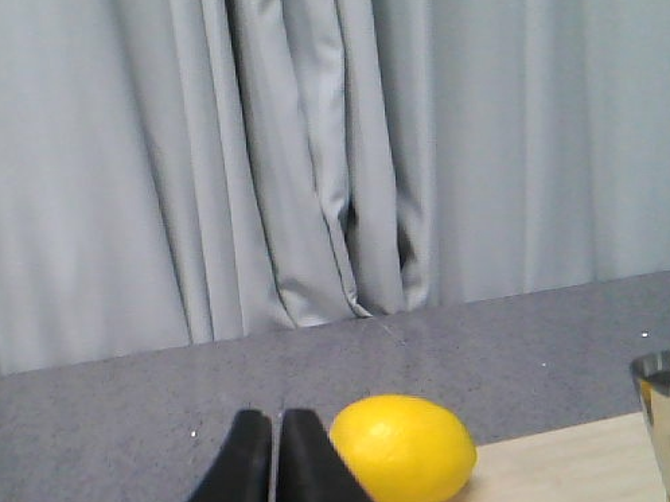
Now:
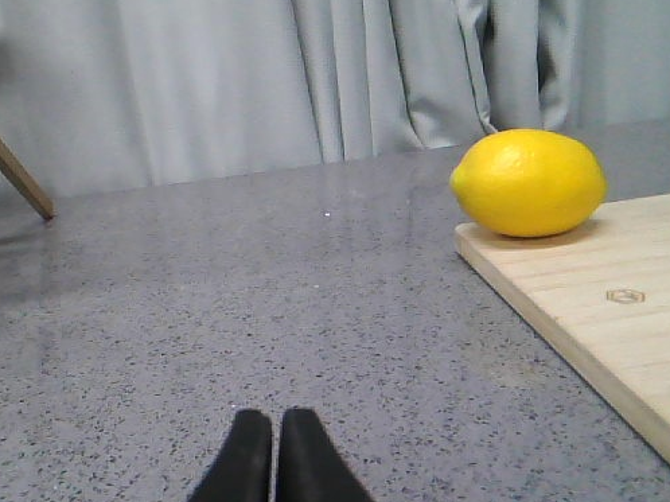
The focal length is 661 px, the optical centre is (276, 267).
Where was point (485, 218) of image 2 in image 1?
hidden
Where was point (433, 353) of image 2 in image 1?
out of view
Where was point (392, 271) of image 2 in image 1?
out of view
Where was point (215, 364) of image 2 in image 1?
out of view
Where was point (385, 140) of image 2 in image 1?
[256, 320]
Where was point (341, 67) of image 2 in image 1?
[208, 251]
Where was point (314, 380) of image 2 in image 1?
out of view
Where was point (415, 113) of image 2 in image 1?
[284, 292]
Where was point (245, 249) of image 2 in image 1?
[97, 496]
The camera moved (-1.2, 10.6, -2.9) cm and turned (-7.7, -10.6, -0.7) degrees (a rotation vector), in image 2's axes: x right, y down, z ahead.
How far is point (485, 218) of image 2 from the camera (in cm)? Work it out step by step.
Match in image 1: hidden, so can't triangulate
Depth by eye ≈ 39.2 cm
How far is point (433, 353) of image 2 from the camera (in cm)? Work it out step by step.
Match in image 1: out of view, so can't triangulate
Depth by eye ≈ 33.1 cm
